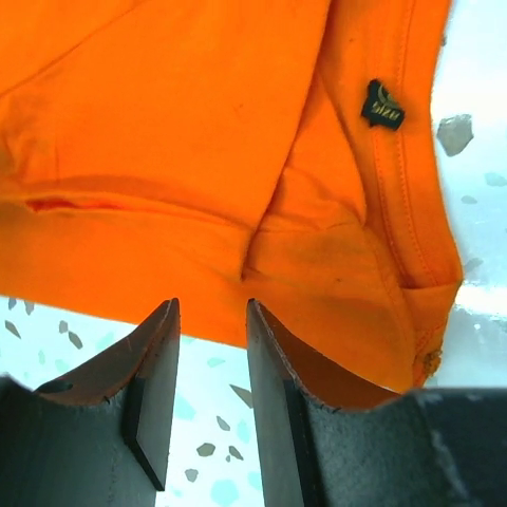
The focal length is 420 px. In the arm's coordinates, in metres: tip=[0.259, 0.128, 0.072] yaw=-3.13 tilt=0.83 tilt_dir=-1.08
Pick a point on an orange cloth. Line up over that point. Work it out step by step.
Orange cloth: at (184, 152)
Where the gripper would land: (263, 282)
Gap right in the picture ≈ -0.040 m
Gap up in the picture ≈ 0.060 m
Picture right, in the arm's axes = (cos(yaw), sin(yaw)) = (cos(-3.13), sin(-3.13)) = (-1.000, -0.012)
Picture up, in the arm's axes = (-sin(yaw), cos(yaw)) = (0.012, -1.000)
Move = gap right · picture right + gap up · picture up = -0.040 · (-1.000, -0.012) + 0.060 · (0.012, -1.000) = (0.041, -0.060) m
New position = tip + move = (0.259, 0.128) + (0.041, -0.060) = (0.300, 0.068) m
Distance to move = √(0.041² + (-0.060)²) = 0.073 m
Lined up already (within 0.02 m)? 0.073 ≥ 0.02, so no
